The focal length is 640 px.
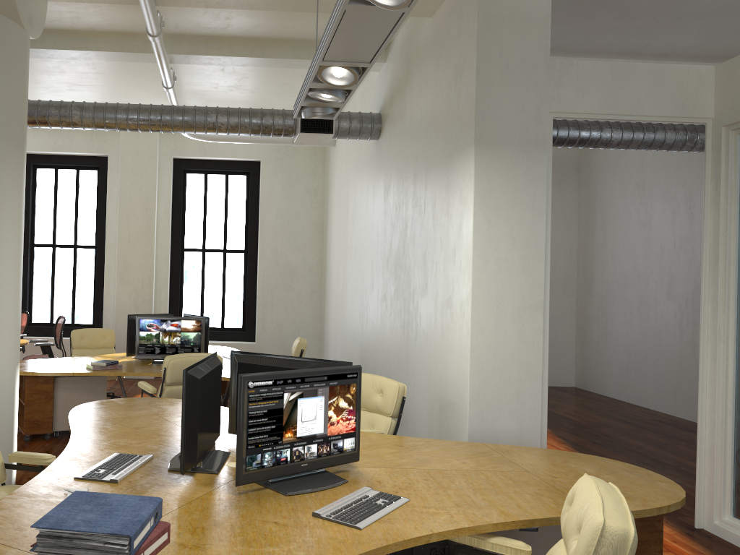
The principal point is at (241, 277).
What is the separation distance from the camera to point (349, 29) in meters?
2.95

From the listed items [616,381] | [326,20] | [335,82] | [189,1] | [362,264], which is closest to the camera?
[335,82]

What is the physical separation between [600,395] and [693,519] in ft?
21.0

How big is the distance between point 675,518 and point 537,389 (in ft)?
5.20

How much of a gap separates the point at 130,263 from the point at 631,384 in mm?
8389

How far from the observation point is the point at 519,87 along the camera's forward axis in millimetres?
4681

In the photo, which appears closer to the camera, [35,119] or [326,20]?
[326,20]

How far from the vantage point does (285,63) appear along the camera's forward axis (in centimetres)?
750

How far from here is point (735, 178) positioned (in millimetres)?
4584

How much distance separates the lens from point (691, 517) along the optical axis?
16.3ft

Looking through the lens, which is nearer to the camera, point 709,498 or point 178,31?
point 709,498

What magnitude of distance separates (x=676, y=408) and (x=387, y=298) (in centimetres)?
530

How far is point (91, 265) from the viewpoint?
18.1m

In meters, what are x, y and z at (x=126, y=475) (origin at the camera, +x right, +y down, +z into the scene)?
(-0.57, 0.97, 3.14)

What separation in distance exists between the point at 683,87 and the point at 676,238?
17.8ft

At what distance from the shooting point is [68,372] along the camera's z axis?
661 centimetres

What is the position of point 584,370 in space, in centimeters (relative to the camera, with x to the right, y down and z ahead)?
(609, 165, 1140)

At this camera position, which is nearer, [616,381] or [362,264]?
[362,264]

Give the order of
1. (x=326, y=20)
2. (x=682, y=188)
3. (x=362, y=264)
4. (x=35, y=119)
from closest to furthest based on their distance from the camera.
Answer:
(x=326, y=20), (x=35, y=119), (x=362, y=264), (x=682, y=188)

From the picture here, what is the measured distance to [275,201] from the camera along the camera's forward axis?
455 inches

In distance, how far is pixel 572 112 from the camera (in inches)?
185

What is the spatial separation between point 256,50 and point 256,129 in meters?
0.88

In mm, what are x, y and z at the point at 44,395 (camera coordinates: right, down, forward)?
(-2063, 1234, 6694)
